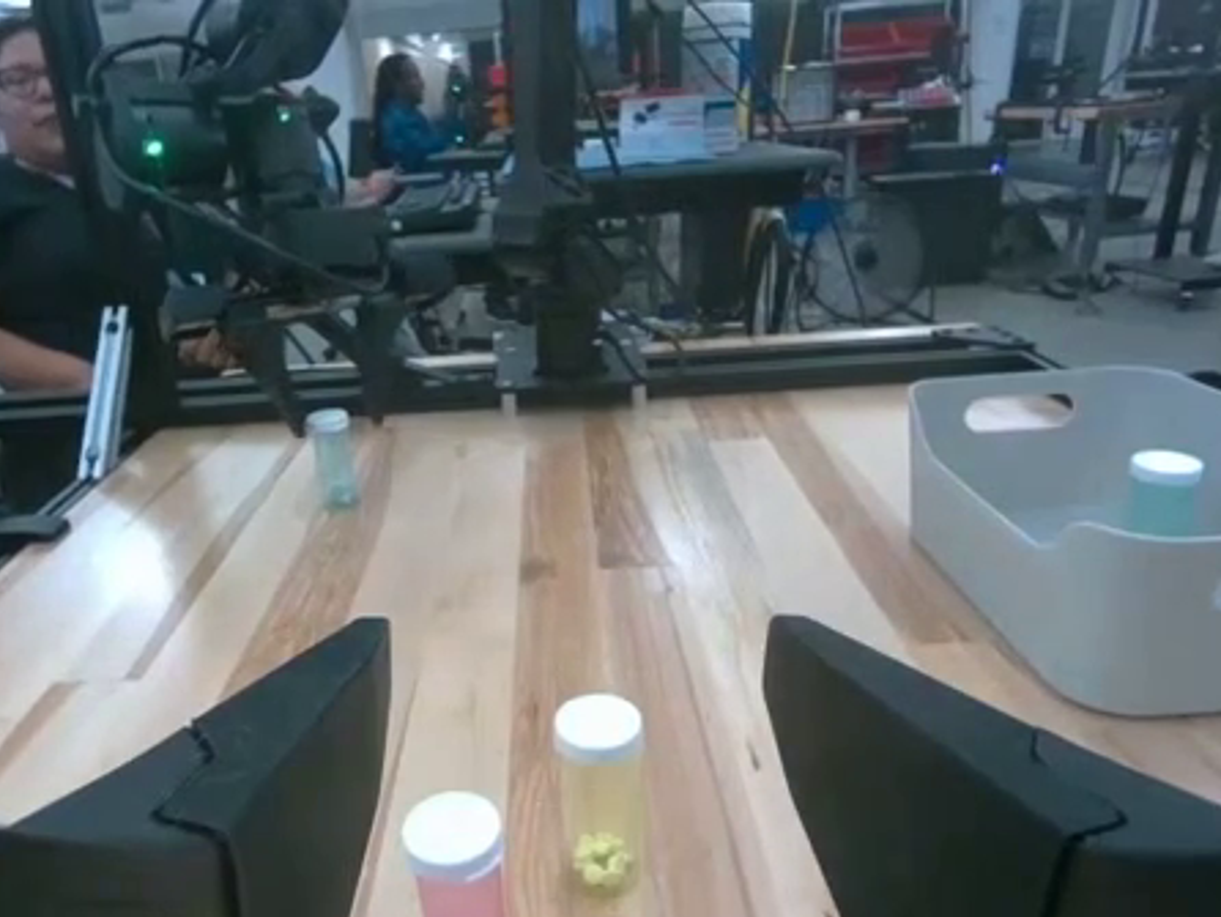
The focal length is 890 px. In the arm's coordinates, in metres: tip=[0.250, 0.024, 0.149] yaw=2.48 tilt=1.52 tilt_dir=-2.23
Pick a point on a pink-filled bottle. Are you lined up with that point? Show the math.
Pink-filled bottle: at (450, 877)
Going straight down, the gripper lands: below the image
Offset right in the image ~ -0.027 m
Offset up in the image ~ 0.078 m
Image right, in the arm's axes = (cos(yaw), sin(yaw)) = (cos(2.48), sin(2.48)) = (-0.789, 0.614)
Image up, in the arm's axes = (-sin(yaw), cos(yaw)) = (-0.614, -0.789)
Move = offset right * image right + offset up * image up = -0.027 * (-0.789, 0.614) + 0.078 * (-0.614, -0.789) = (-0.027, -0.078) m
Target = tip + move = (0.250, 0.024) + (-0.027, -0.078) = (0.223, -0.054) m
Length of the move = sqrt((-0.027)**2 + (-0.078)**2) = 0.083 m
Lined up (within 0.02 m)? 0.083 >= 0.02, so no
